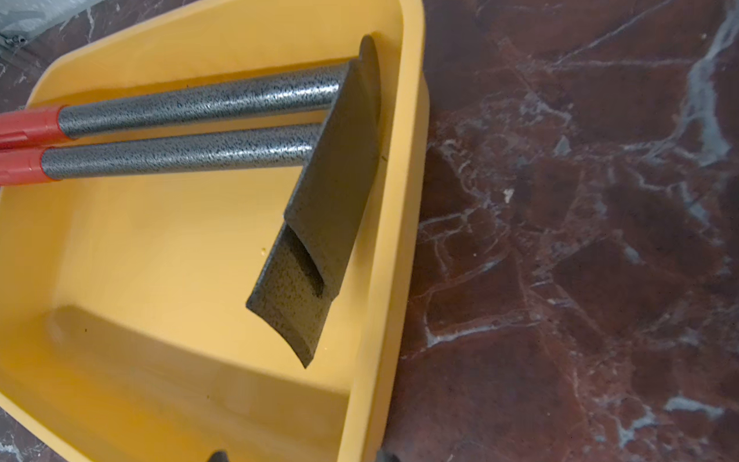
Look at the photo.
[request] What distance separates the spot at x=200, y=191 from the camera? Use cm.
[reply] The depth is 28.1 cm.
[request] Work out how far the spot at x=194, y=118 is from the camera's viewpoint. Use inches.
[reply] It's roughly 9.3 in from the lens.
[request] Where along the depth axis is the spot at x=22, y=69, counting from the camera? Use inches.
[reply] About 19.3 in from the camera.
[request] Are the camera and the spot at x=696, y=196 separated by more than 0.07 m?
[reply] yes
